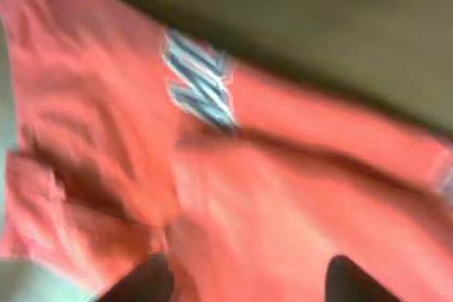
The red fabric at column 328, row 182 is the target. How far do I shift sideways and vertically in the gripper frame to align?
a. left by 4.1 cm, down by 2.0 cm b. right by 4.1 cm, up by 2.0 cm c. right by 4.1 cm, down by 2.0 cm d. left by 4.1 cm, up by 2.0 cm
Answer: c. right by 4.1 cm, down by 2.0 cm
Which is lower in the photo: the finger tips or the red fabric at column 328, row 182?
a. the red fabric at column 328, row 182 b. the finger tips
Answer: b. the finger tips
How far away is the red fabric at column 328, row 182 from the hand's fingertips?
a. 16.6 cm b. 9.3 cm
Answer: b. 9.3 cm
